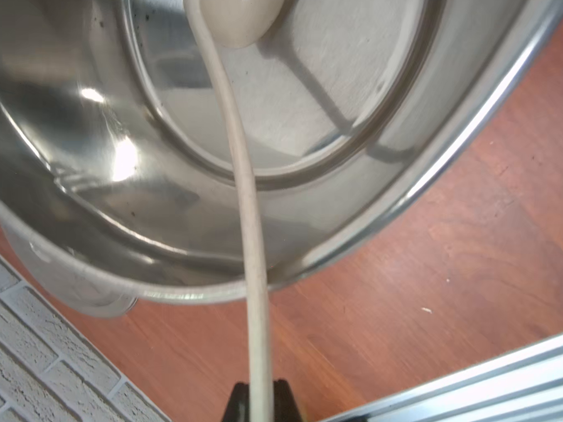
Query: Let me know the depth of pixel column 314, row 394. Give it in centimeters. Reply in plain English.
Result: Pixel column 314, row 394 has a depth from the camera of 34.6 cm.
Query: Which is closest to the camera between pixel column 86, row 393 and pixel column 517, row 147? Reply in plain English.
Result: Between pixel column 517, row 147 and pixel column 86, row 393, the nearer to the camera turns out to be pixel column 517, row 147.
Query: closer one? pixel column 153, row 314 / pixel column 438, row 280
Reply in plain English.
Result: Comparing pixel column 153, row 314 and pixel column 438, row 280, the smaller distance from the camera belongs to pixel column 438, row 280.
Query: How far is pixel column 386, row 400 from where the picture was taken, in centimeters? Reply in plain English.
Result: Along the camera's viewing axis, pixel column 386, row 400 is 31.8 cm out.
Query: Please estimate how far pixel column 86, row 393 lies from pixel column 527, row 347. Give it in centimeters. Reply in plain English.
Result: Measured point to point, pixel column 86, row 393 and pixel column 527, row 347 are 63.8 cm apart.
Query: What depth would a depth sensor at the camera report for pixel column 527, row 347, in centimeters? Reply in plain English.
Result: From where the picture was taken, pixel column 527, row 347 is about 25.4 cm away.
